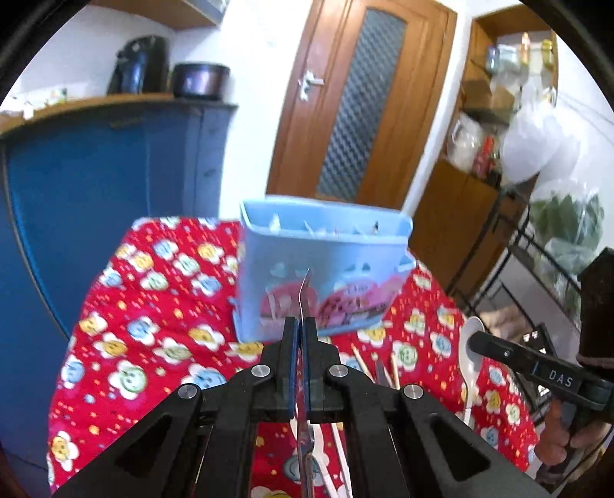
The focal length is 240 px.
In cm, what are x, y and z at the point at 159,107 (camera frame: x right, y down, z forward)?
(-43.1, -47.0, 50.3)

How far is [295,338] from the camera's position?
0.10m

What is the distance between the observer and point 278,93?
107.1 cm

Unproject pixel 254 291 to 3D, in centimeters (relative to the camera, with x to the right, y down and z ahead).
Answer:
(-4.0, 2.4, 19.4)

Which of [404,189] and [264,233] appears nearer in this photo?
[264,233]

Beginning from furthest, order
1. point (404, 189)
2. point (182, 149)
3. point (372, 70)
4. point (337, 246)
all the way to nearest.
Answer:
1. point (404, 189)
2. point (372, 70)
3. point (182, 149)
4. point (337, 246)

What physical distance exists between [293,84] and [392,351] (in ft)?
4.36

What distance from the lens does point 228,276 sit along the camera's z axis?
317 millimetres

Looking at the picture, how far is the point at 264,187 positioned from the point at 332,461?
1.44 metres

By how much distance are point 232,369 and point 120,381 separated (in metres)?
0.11

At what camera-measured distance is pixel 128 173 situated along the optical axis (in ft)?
1.62

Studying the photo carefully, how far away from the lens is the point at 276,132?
1.19 metres

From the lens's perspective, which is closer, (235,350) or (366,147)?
(235,350)

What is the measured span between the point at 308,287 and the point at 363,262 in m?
0.05

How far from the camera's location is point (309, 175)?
4.368 feet

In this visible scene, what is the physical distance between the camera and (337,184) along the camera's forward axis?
136.8 cm

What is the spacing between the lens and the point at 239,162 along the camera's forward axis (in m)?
1.31
